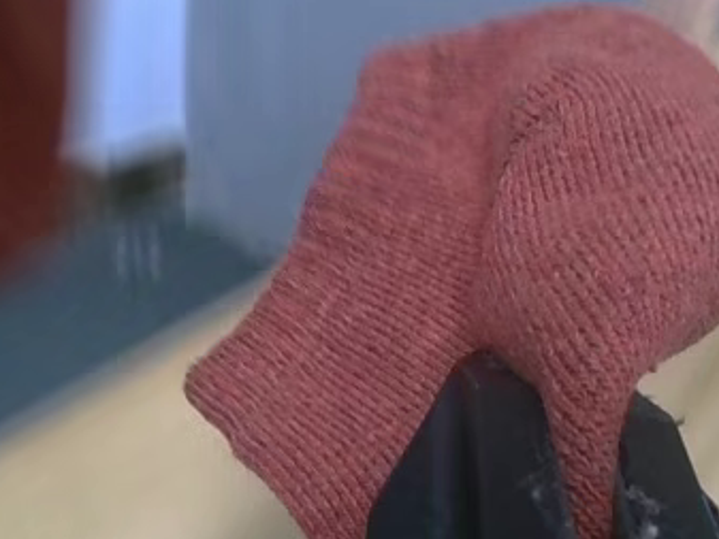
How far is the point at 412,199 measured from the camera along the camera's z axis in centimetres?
11.0

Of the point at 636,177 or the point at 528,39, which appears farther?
the point at 528,39

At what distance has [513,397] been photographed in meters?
0.08

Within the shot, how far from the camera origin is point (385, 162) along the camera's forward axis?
117 mm

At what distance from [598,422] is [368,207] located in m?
0.05

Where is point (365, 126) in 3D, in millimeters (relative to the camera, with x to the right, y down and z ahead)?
(1, -20, 123)

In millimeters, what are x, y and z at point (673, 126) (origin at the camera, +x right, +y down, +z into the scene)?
(33, -15, 87)

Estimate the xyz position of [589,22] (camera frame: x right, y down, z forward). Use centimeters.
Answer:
(3.3, -3.5, 12.0)

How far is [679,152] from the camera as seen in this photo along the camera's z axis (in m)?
0.08

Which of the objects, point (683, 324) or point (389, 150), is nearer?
point (683, 324)

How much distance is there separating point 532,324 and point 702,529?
0.03 m

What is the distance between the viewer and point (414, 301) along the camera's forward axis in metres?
0.10

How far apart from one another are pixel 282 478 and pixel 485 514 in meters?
0.04

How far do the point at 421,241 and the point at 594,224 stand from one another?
29 mm

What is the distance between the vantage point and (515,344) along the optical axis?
82mm

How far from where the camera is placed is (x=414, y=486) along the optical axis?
0.219 feet

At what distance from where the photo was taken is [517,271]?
84 millimetres

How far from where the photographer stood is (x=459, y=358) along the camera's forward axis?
88mm

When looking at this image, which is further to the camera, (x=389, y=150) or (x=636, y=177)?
(x=389, y=150)

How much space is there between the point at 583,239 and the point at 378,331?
0.101 feet
